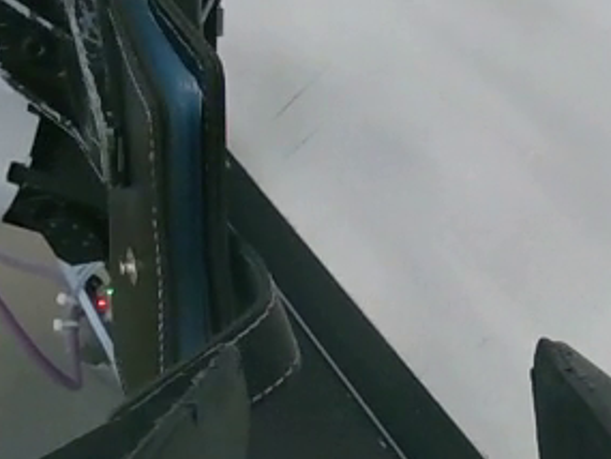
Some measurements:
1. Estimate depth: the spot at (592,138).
About 49.5 cm.
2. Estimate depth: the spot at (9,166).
About 50.3 cm.
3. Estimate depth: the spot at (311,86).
About 64.7 cm.
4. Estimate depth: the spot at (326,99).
About 63.3 cm.
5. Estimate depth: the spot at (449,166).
About 54.5 cm.
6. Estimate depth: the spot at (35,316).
About 70.0 cm.
